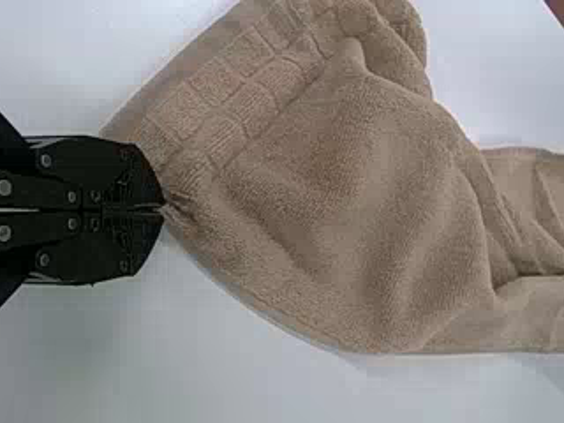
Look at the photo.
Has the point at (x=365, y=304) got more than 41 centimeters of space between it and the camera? No.
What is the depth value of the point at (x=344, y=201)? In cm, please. Around 25.4 centimeters.
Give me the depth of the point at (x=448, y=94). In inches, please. Around 12.9 inches.
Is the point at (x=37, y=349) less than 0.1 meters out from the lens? No.
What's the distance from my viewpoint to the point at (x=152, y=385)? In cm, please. Around 20.7 centimeters.
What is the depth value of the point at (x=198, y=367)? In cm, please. Around 21.9 centimeters.
